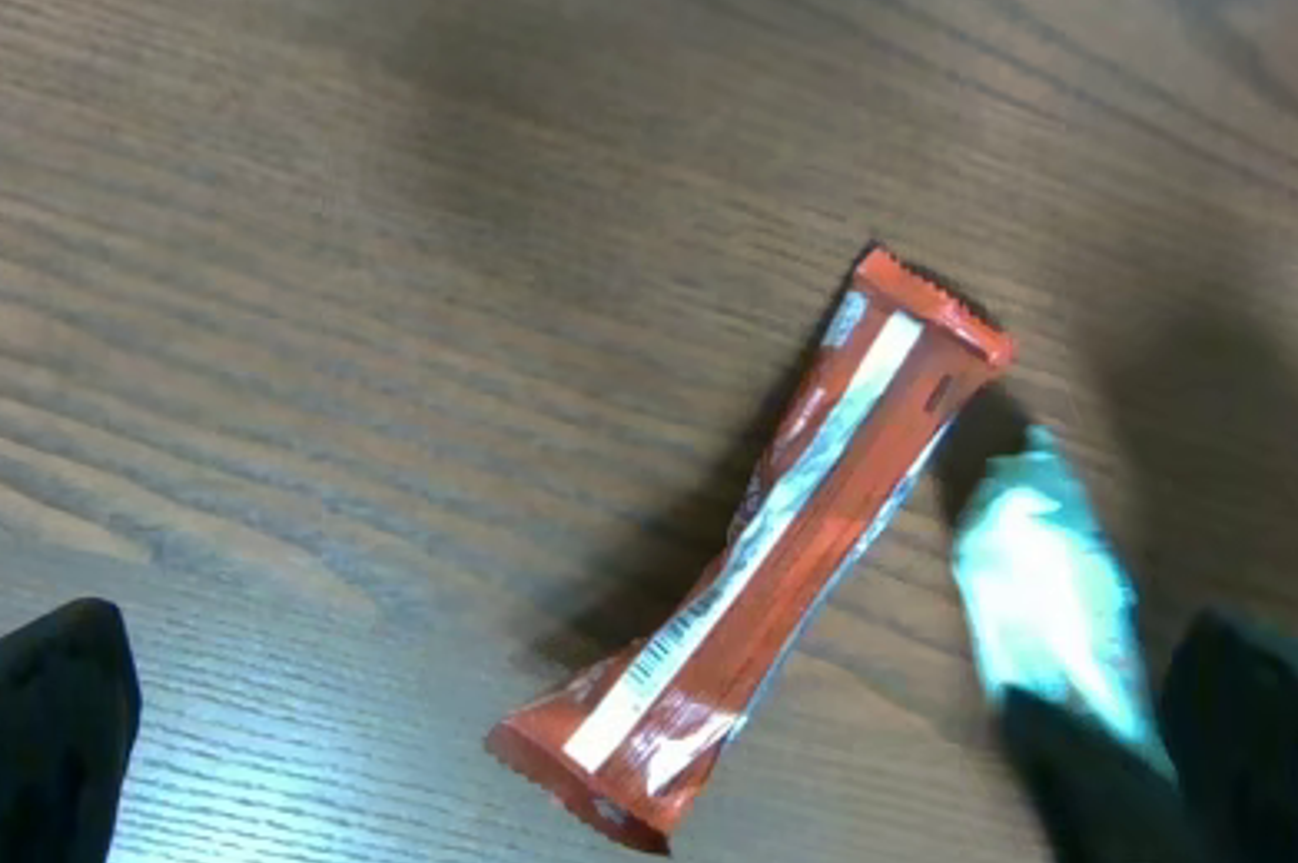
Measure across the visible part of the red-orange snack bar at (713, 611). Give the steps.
Physical size ~ 17.3 cm
Edge pixels: (568, 805), (951, 295)
Size in pixels = sqrt((951 - 568)**2 + (805 - 295)**2) = 638 px
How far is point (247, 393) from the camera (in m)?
0.28
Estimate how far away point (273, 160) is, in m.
0.29
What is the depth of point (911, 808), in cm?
30.2
